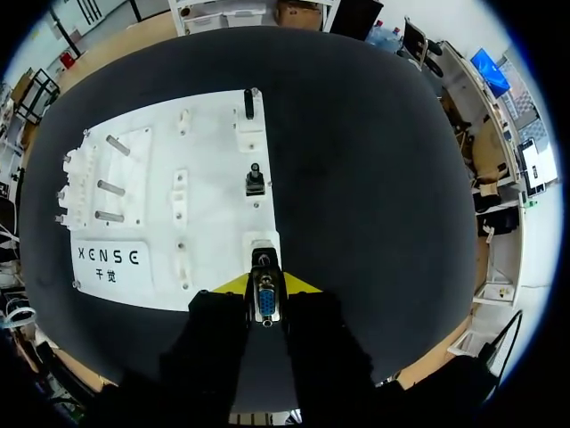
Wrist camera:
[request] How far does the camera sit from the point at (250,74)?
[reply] About 22 cm.
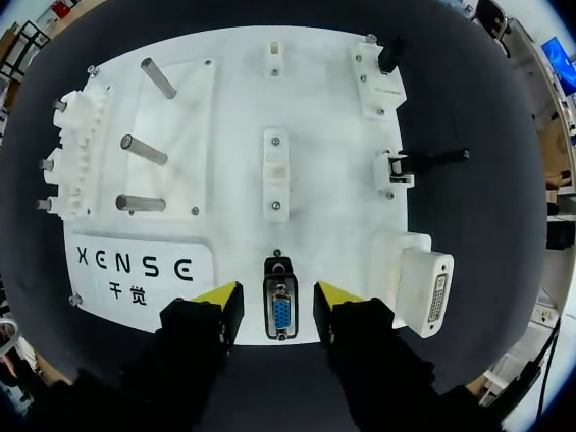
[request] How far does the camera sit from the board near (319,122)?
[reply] About 14 cm.
